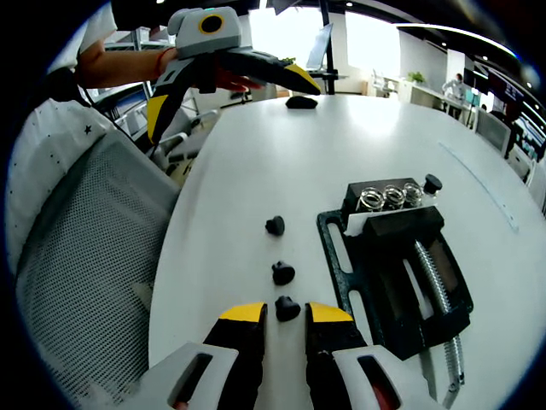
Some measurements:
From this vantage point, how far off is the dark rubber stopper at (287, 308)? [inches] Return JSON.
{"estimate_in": 4.6}
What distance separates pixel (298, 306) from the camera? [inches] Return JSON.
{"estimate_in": 4.7}
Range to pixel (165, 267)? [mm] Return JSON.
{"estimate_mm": 163}
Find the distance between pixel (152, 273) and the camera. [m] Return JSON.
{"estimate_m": 0.179}
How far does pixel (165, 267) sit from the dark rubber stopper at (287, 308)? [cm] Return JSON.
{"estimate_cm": 14.0}
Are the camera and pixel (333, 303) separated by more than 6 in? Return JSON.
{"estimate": false}
